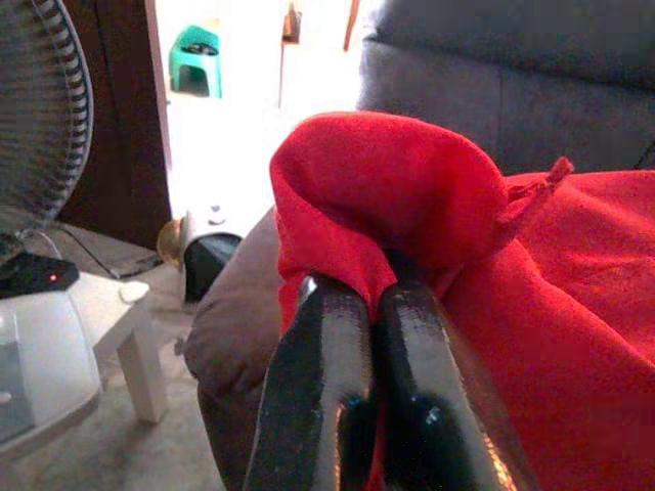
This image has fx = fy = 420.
The distance of the point at (437, 283) from the white tabletop at pixel (61, 339) is about 60 centimetres.
The distance of the point at (71, 45) from the point at (214, 221) is about 72 centimetres.
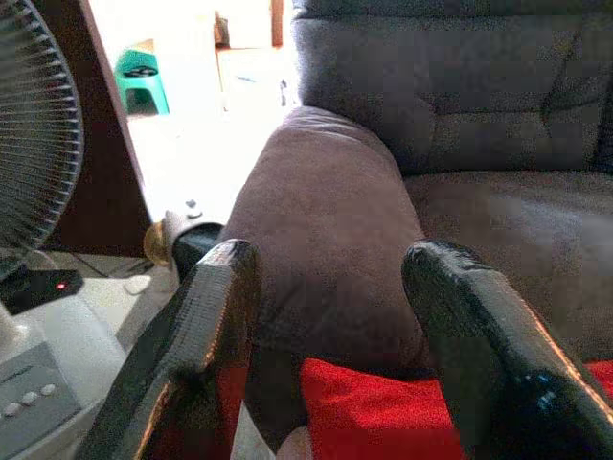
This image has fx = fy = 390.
The distance of the point at (446, 212) from the point at (348, 374) is about 41 centimetres.
The distance of the point at (28, 111) from the point at (472, 276) is about 43 centimetres.
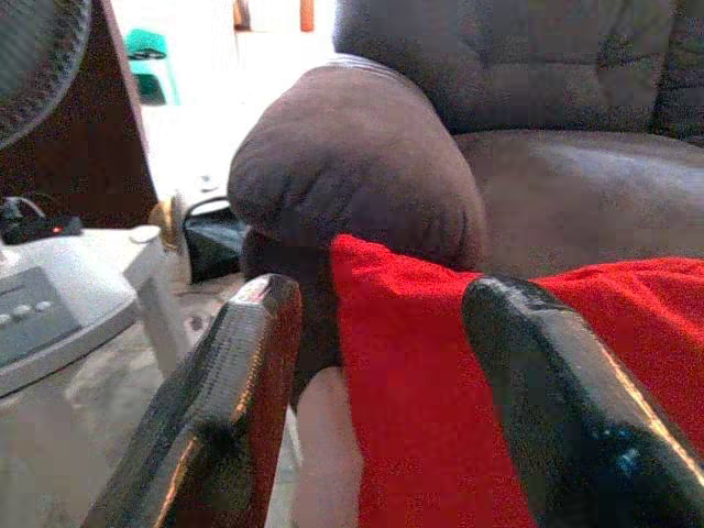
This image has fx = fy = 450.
The distance of the sofa armrest at pixel (353, 165) from the point at (338, 25) is about 57 centimetres.
The distance of the point at (516, 62) from the point at (330, 57) is about 35 centimetres.
